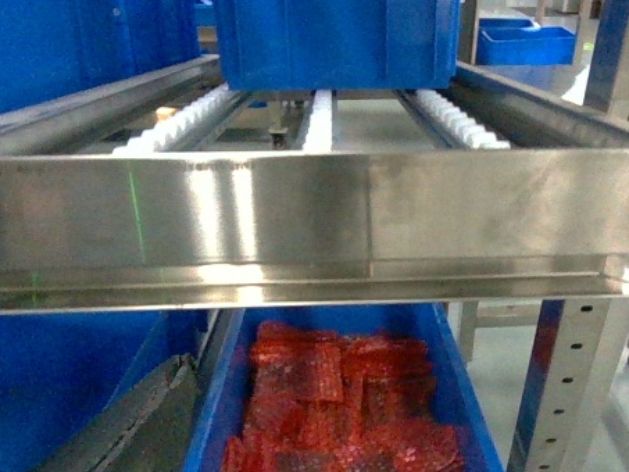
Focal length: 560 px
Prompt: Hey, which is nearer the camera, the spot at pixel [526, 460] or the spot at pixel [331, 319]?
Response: the spot at pixel [526, 460]

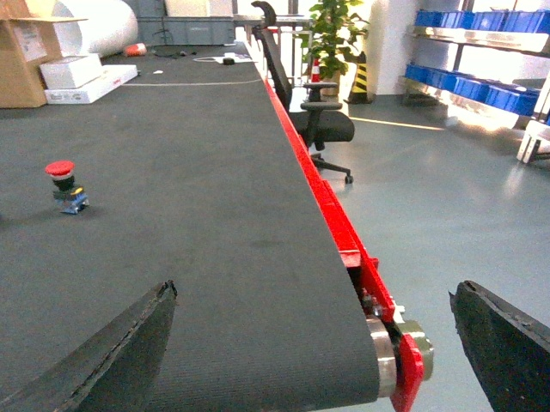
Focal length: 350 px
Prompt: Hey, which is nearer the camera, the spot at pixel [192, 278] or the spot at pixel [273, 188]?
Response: the spot at pixel [192, 278]

